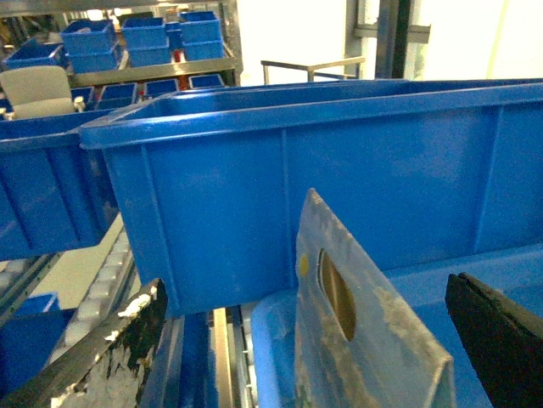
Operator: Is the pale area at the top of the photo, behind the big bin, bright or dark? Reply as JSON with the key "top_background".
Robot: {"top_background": "bright"}
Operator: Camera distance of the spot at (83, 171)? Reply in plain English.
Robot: Along the camera's viewing axis, the spot at (83, 171) is 19 inches out.
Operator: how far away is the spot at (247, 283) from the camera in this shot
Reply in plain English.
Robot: The distance between the lens and the spot at (247, 283) is 12 inches.
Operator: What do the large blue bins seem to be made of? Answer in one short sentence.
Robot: They seem to be made of plastic.
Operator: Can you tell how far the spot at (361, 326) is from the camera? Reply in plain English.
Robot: Seen from the camera, the spot at (361, 326) lies at a depth of 4 inches.
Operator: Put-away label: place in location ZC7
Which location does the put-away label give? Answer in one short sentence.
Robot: The label gives location ZC7.
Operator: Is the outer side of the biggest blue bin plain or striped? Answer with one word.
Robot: Plain
